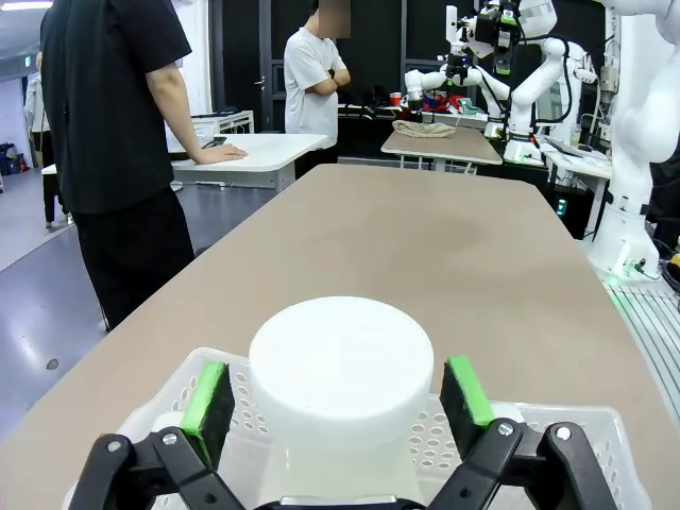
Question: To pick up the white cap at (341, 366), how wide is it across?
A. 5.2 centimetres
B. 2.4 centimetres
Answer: A

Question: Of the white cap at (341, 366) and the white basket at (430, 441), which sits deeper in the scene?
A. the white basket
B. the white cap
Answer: A

